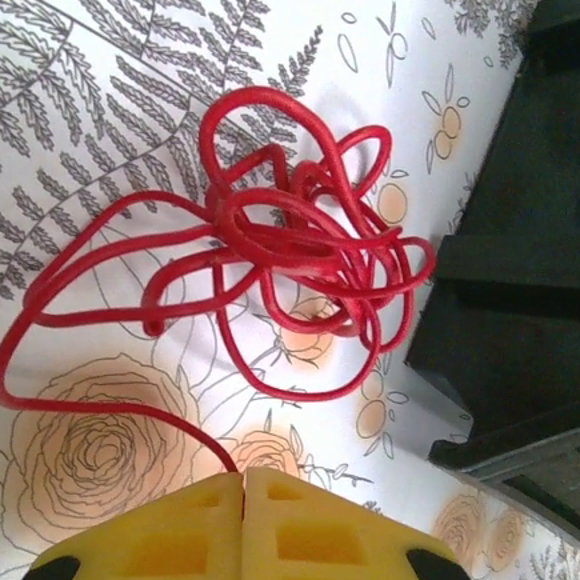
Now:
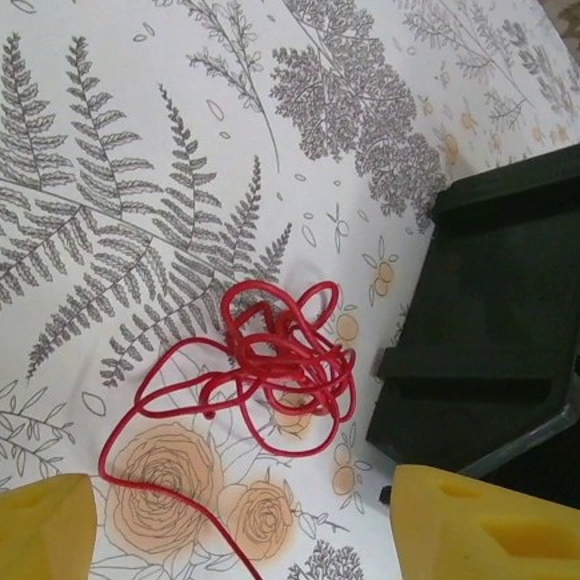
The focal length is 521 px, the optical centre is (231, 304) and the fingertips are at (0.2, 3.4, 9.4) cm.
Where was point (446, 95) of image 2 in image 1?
out of view
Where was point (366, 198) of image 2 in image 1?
out of view
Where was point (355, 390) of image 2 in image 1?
[412, 299]
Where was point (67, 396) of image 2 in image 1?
out of view
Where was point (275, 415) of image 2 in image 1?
[282, 334]
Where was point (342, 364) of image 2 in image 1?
[395, 258]
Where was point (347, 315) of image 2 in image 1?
[394, 185]
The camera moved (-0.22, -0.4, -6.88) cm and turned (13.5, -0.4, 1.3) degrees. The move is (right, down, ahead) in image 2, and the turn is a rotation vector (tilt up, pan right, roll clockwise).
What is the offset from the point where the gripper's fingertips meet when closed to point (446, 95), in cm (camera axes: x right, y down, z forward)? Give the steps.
Same point in image 1: out of view, so can't triangulate
Depth by eye ≈ 27.9 cm
Right of the camera = (x - centre x) · depth / focal length = (446 - 231) · 27.9 / 521 = 11.5 cm
Down from the camera = (y - centre y) · depth / focal length = (95 - 304) · 27.9 / 521 = -11.2 cm
From the fingertips = (right, down, depth) - fingertips = (11.5, -11.2, 27.9) - (0.2, 3.4, 9.4) = (11.3, -14.6, 18.5) cm
Between the fingers? no
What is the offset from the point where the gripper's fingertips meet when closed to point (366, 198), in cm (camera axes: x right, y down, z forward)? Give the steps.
Same point in image 1: out of view, so can't triangulate
Depth by eye ≈ 23.0 cm
Right of the camera = (x - centre x) · depth / focal length = (366 - 231) · 23.0 / 521 = 6.0 cm
Down from the camera = (y - centre y) · depth / focal length = (198 - 304) · 23.0 / 521 = -4.7 cm
From the fingertips = (right, down, depth) - fingertips = (6.0, -4.7, 23.0) - (0.2, 3.4, 9.4) = (5.8, -8.1, 13.6) cm
Between the fingers? no
